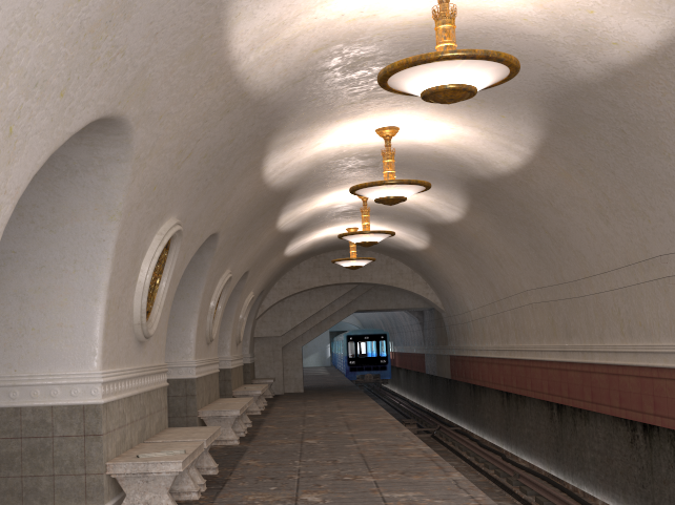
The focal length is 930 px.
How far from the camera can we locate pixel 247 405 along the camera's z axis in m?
14.8

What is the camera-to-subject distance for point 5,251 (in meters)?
7.06

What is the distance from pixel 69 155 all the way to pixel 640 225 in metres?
6.42

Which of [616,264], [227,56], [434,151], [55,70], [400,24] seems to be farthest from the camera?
[434,151]

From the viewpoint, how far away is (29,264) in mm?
7100

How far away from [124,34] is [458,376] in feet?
69.2

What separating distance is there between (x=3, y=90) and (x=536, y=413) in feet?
47.4

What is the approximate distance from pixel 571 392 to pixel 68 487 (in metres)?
9.28

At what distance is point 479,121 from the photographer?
10.9m

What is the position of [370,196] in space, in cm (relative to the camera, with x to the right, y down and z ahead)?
(40, -68, 1153)

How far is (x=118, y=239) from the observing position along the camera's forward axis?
7.12 m

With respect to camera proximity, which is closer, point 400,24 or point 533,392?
point 400,24

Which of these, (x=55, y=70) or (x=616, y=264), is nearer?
(x=55, y=70)

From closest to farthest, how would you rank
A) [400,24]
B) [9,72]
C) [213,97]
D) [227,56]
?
[9,72] → [227,56] → [213,97] → [400,24]

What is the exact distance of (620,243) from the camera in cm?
1112

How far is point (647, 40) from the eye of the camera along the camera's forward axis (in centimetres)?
731

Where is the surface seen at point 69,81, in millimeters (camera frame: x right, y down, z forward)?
(-1378, -884, 4745)

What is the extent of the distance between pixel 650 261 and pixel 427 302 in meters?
17.9

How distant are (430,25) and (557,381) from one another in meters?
8.67

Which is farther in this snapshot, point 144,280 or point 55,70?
point 144,280

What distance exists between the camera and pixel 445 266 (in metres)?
21.8

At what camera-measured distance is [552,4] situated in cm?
732

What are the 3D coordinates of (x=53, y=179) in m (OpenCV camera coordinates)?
(-2.06, -0.54, 6.66)
